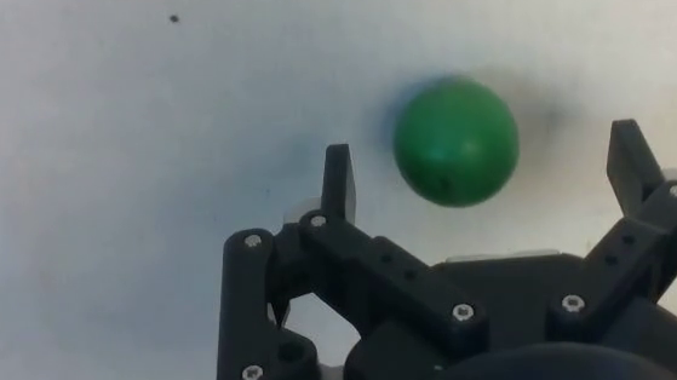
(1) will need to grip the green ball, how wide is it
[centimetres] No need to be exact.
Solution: 4
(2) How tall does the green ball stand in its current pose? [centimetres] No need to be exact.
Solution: 4
